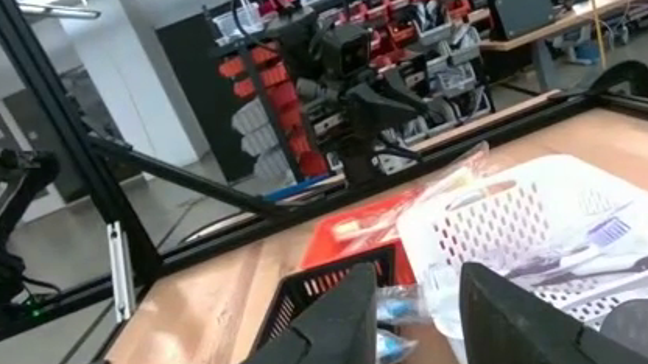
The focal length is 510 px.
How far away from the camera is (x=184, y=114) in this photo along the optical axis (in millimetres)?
5299

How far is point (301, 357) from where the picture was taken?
0.209ft

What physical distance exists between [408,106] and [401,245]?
173 millimetres

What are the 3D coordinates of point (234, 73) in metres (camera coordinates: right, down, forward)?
(-0.473, -0.578, 2.762)

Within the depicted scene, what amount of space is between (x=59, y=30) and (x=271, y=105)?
3331 millimetres

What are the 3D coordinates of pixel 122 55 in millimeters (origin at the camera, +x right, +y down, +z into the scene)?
(-1952, -1234, 5105)

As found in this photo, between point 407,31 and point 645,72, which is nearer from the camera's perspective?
point 645,72

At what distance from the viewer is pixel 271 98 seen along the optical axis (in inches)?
108.58

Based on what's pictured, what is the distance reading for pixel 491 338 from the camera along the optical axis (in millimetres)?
81

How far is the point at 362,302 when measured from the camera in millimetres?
82

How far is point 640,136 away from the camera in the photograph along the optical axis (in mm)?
564

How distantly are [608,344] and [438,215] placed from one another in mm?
351

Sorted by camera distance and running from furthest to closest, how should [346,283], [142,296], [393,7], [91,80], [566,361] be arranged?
[91,80] → [393,7] → [142,296] → [346,283] → [566,361]

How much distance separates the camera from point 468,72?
2.232m

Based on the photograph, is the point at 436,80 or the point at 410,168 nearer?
the point at 410,168

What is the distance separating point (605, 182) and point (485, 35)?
2.163m

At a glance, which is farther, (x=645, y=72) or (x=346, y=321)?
(x=645, y=72)

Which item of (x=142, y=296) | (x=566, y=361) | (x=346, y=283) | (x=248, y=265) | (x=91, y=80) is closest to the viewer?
(x=566, y=361)

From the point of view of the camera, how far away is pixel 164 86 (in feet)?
17.077

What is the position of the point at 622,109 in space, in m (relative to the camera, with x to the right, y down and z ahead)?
(0.406, -0.099, 0.651)

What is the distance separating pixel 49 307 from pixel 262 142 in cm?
208.7

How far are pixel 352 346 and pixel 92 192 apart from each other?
0.762 m

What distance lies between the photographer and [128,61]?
512.2 cm
